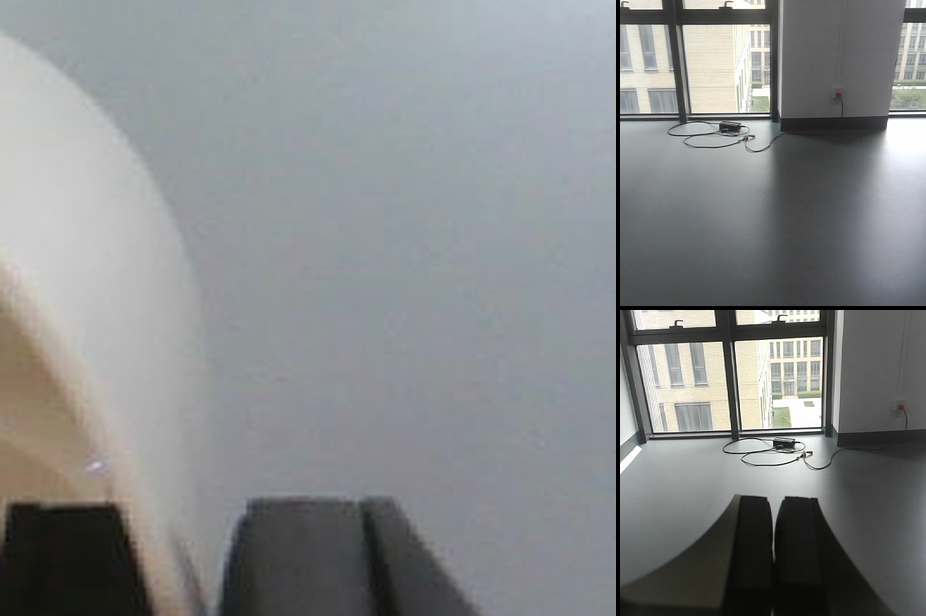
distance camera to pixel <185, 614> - 0.090 m
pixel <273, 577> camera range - 0.098 m
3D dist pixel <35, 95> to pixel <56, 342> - 0.055 m
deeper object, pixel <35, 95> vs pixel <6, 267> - Pixel <35, 95>
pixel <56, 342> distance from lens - 0.089 m
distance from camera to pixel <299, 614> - 0.095 m
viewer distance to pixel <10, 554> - 0.105 m
